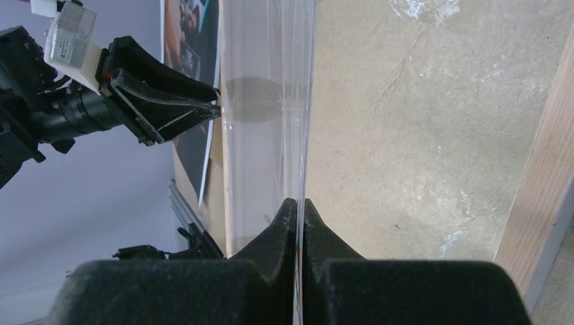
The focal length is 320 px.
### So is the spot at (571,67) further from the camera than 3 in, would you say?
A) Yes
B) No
A) Yes

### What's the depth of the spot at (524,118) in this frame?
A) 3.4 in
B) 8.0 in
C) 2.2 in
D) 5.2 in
D) 5.2 in

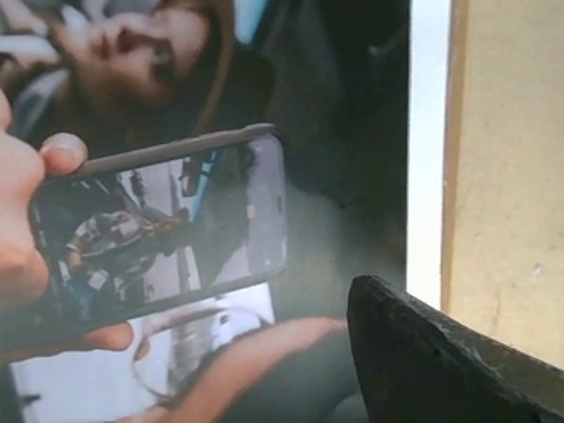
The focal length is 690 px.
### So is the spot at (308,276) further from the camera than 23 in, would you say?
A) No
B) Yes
A) No

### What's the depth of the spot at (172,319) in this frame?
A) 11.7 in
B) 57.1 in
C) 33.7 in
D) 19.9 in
A) 11.7 in

